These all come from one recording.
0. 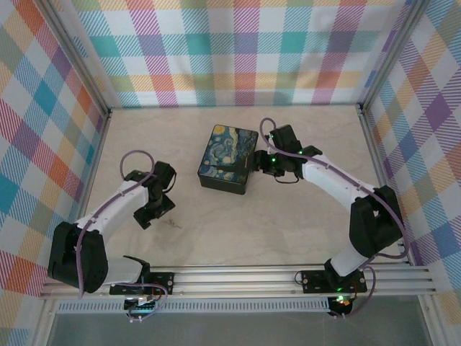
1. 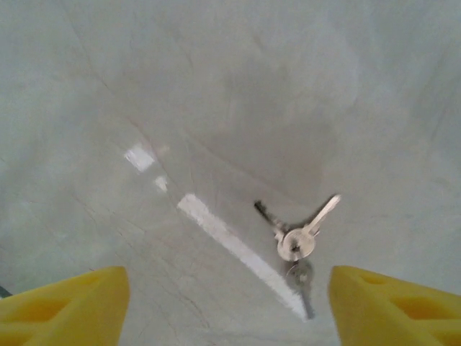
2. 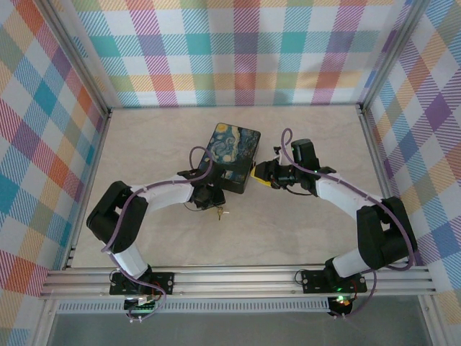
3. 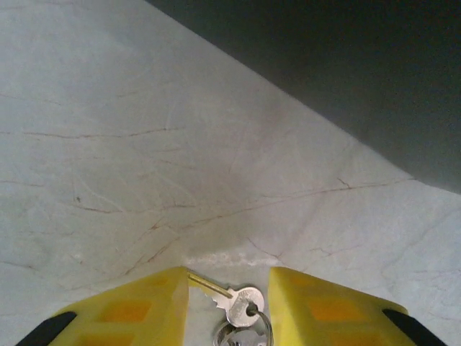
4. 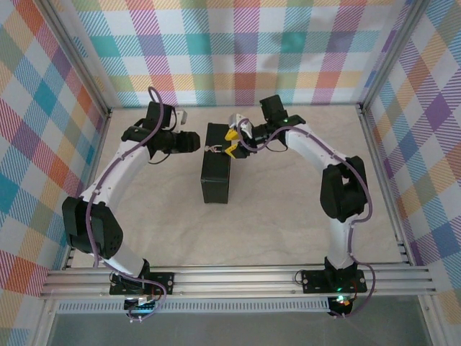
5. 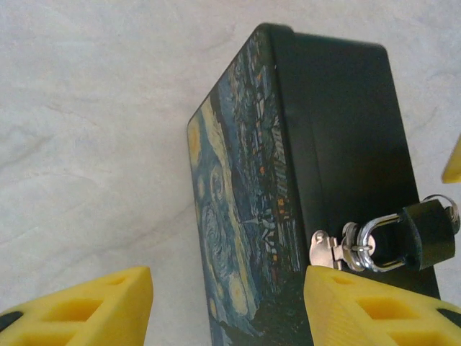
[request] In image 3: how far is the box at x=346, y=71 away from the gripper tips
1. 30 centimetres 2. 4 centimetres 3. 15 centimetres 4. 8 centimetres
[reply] 4
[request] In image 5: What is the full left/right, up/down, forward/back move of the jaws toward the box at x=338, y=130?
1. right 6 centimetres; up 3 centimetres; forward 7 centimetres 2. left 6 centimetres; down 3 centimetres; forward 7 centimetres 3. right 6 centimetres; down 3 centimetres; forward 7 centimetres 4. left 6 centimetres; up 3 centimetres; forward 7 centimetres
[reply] 1
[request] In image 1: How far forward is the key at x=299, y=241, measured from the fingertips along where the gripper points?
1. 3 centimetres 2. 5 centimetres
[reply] 2
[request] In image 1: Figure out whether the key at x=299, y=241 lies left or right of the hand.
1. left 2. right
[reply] 2
